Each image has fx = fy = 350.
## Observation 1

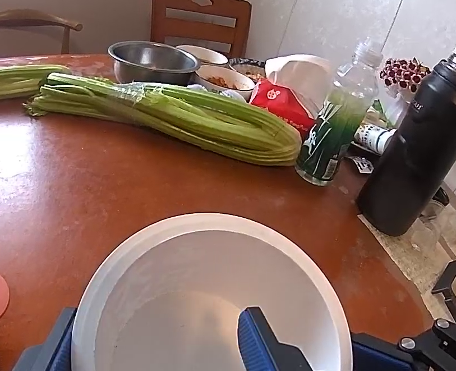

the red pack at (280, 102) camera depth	545 mm.
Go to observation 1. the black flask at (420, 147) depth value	411 mm.
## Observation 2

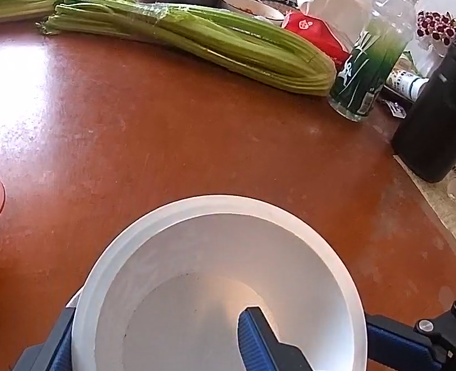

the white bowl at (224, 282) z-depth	156 mm.
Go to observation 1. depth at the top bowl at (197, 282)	152 mm.
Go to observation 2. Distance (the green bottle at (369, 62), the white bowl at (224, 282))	379 mm.
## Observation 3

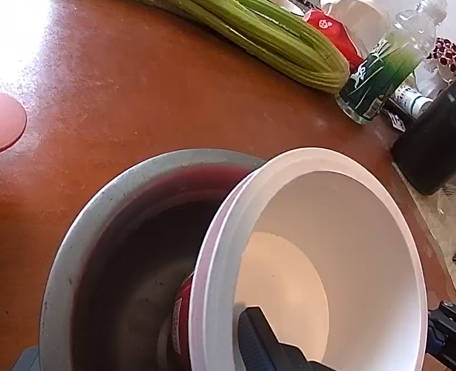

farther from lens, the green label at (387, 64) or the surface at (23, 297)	The green label at (387, 64).
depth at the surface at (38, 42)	263 mm.
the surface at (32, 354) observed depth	77 mm.
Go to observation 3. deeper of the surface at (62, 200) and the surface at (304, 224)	The surface at (62, 200).
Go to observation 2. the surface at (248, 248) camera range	146 mm.
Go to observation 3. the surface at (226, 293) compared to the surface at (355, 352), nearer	The surface at (226, 293).
